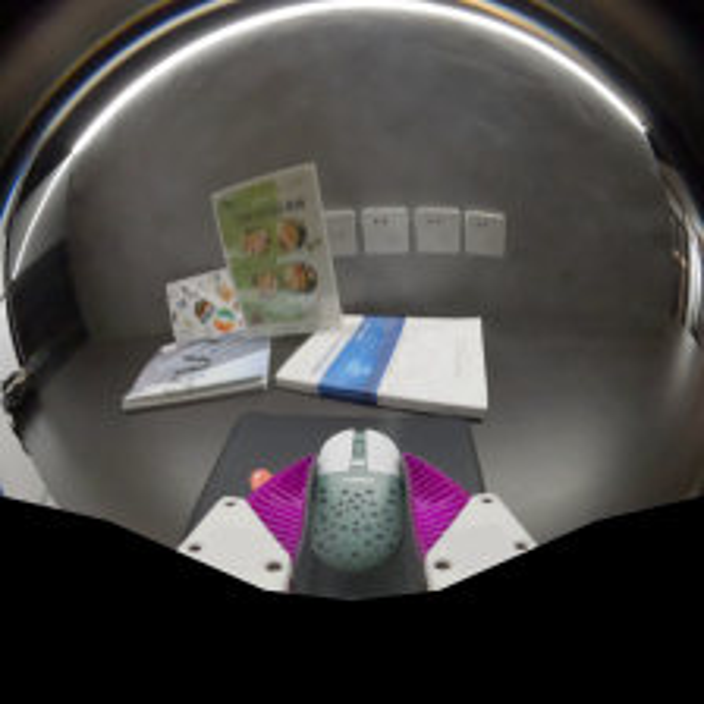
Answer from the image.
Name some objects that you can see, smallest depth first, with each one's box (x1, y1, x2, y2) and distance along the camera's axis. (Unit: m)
1. small orange ball: [248, 468, 273, 490]; 0.264 m
2. black mouse pad: [185, 415, 484, 600]; 0.311 m
3. white blue book: [277, 317, 487, 418]; 0.401 m
4. white blue book: [123, 333, 270, 412]; 0.451 m
5. white wall socket: [465, 211, 506, 258]; 0.471 m
6. white wall socket: [415, 207, 462, 255]; 0.482 m
7. white wall socket: [361, 207, 409, 255]; 0.495 m
8. white wall socket: [324, 211, 358, 258]; 0.495 m
9. white patterned card: [167, 270, 245, 343]; 0.564 m

